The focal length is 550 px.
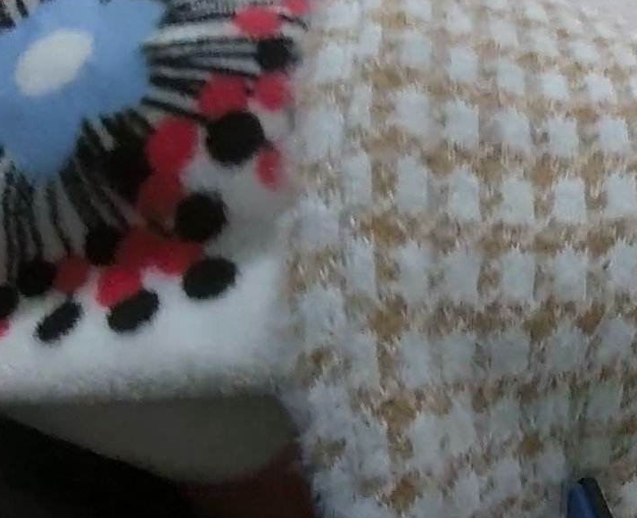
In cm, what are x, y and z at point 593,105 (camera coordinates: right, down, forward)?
(6.1, -3.8, 11.4)

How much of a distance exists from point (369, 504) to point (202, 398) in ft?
0.140

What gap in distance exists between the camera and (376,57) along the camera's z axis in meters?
0.111

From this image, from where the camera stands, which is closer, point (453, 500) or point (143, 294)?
point (453, 500)

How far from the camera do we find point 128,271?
4.63 inches

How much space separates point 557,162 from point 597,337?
38 millimetres

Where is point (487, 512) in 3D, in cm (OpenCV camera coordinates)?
(3.1, 4.8, 9.3)

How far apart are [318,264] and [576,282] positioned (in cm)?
5.2

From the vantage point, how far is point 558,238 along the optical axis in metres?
0.105

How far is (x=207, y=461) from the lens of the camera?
123 mm

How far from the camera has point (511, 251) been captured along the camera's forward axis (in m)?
0.104

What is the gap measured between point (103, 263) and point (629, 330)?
117 mm

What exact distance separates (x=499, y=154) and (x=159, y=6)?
86mm

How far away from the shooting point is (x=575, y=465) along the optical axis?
104 mm

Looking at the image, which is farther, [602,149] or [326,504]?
[602,149]

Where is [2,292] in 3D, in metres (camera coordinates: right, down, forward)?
(-0.079, 0.004, 0.121)

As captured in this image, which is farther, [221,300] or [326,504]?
[221,300]

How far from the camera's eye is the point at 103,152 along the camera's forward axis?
11.3 centimetres

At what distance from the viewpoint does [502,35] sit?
0.122m

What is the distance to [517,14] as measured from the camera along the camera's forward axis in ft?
0.420

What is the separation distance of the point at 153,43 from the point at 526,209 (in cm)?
9.0
